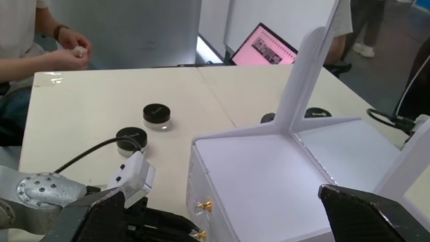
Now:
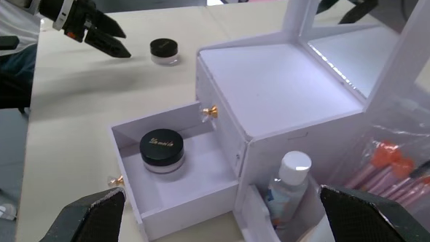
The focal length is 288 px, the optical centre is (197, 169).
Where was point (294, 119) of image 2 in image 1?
[288, 228]
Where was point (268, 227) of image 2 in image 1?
out of view
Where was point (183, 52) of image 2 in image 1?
[175, 117]
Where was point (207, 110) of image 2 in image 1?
[201, 205]
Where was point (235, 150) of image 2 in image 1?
out of view
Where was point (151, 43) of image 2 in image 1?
[144, 108]
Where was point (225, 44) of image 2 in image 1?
[220, 134]
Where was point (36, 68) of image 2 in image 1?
[26, 128]
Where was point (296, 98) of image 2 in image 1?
[289, 202]
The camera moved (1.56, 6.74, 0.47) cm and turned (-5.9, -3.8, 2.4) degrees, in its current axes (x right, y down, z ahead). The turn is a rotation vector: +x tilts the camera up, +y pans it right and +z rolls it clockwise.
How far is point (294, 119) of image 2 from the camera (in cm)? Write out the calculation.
In image 1: (288, 228)
Lens distortion: small
With the camera's turn undone = (288, 228) rotated by (5.9, 3.8, -2.4) degrees = (310, 194)
Parallax in y = 194 - 119 = 75 px
Pixels from centre = 194 - 169 = 25 px
Depth = (focal length * move down - pixels from centre * move ahead) / parallax = (288 * 6.74 - 25 * 0.47) / 75 = (1941.12 - 11.75) / 75 = 1929.37 / 75 = 25.7 cm
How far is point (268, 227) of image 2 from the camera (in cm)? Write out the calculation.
In image 1: out of view, so can't triangulate
Depth ≈ 25.5 cm
